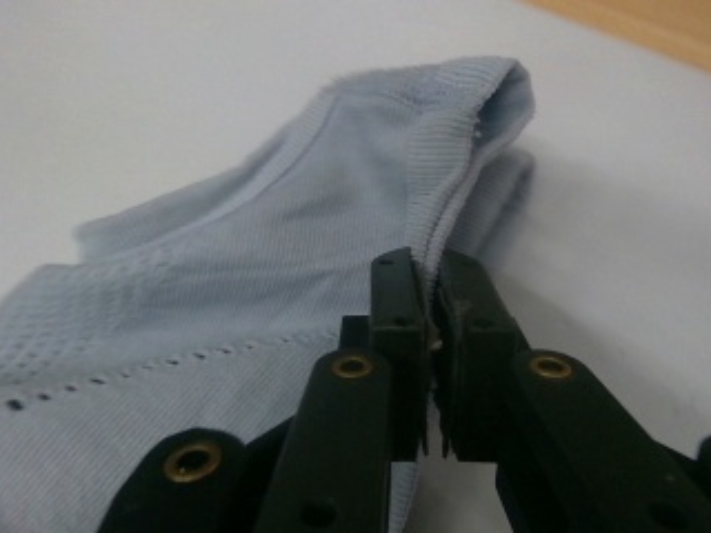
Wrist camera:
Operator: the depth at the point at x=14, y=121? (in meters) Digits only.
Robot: 0.196
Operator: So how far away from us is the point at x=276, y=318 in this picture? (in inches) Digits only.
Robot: 5.6
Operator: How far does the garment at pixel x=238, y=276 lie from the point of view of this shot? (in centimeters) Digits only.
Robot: 14.6
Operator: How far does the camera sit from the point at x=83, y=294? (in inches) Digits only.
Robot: 5.8
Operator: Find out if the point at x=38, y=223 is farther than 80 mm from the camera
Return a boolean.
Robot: true
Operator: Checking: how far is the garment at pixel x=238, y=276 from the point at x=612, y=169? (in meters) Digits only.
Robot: 0.117
